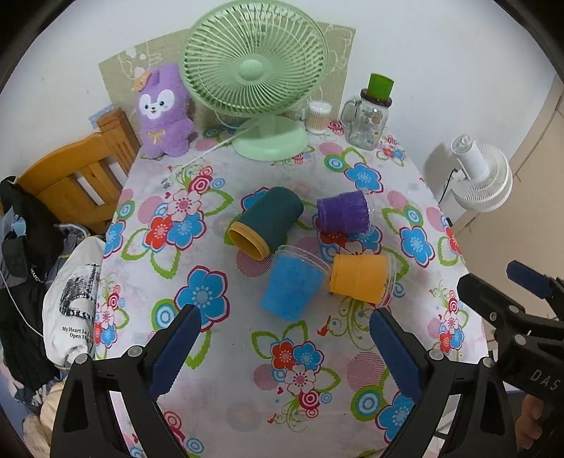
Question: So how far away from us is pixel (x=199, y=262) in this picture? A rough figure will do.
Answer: 32 centimeters

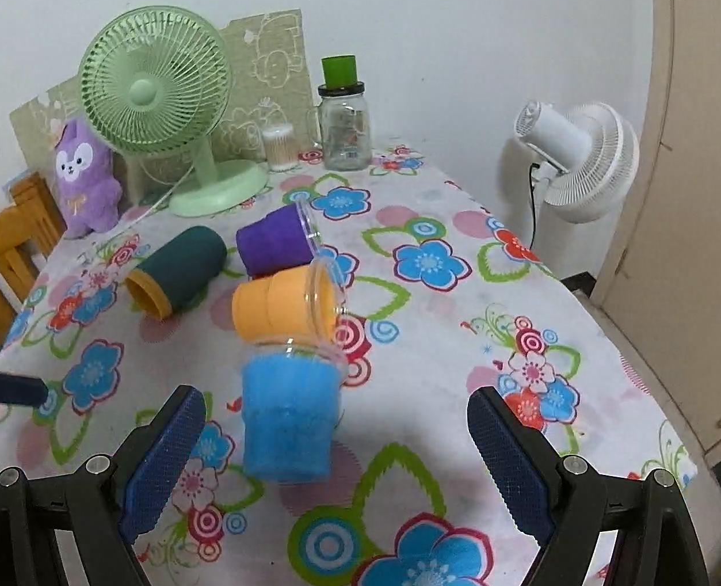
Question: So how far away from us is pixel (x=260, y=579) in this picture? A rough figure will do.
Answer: 16 centimeters

